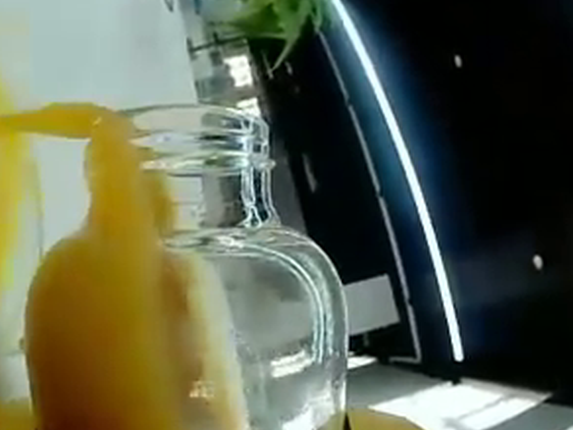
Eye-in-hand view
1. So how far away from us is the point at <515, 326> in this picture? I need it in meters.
Approx. 3.13 metres.
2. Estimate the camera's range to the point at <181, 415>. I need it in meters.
Approx. 0.06 metres.
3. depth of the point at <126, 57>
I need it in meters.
Approx. 0.34 metres.
